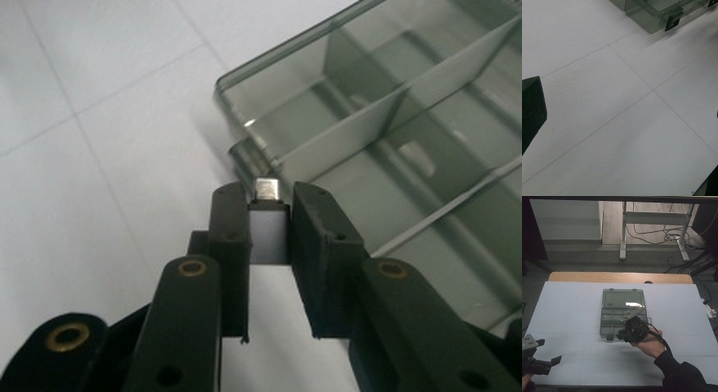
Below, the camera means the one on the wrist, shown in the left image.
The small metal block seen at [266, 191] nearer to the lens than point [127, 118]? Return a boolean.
true
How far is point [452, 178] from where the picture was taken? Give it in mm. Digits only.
155
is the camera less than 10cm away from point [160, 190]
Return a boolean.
false
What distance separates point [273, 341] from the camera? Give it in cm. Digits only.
15.5
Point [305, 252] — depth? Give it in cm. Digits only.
8.6
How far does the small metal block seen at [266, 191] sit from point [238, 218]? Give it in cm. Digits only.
2.0
